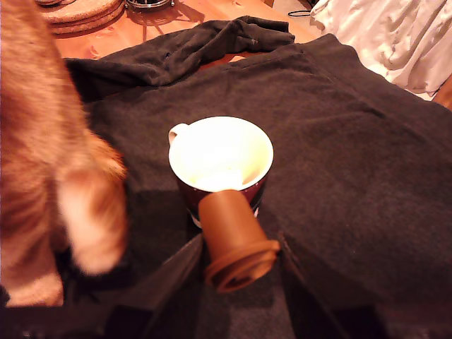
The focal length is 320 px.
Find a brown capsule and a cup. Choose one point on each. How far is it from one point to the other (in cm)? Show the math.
Brown capsule: at (236, 244), depth: about 11.2 cm
Cup: at (219, 157), depth: about 29.3 cm
Offset across the image: about 4.1 cm
Depth offset = 29.3 - 11.2 = 18.1 cm
Distance = sqrt(offset across the image^2 + depth offset^2) = sqrt(4.1^2 + 18.1^2) = 18.6 cm
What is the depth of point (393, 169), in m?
0.334
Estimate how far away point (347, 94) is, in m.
0.408
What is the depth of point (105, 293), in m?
0.255
